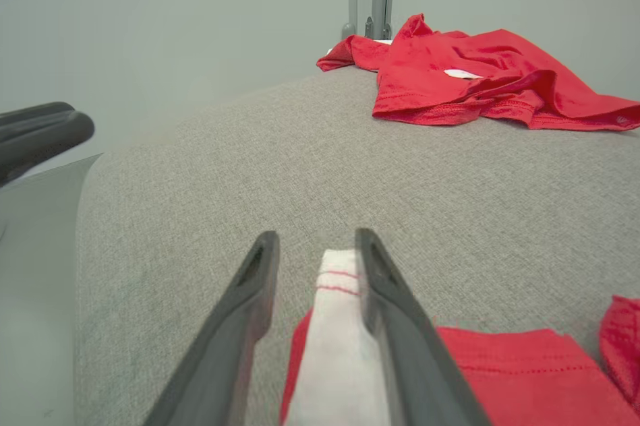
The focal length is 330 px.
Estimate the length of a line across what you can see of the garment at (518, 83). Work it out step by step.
Physical size ≈ 35.2 cm
Opposite edges: (325, 55), (634, 101)
Apparent size = sqrt((634 - 325)^2 + (101 - 55)^2) = 312 px
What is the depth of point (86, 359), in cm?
19.9
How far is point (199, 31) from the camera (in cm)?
79.6
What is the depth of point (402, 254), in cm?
19.7
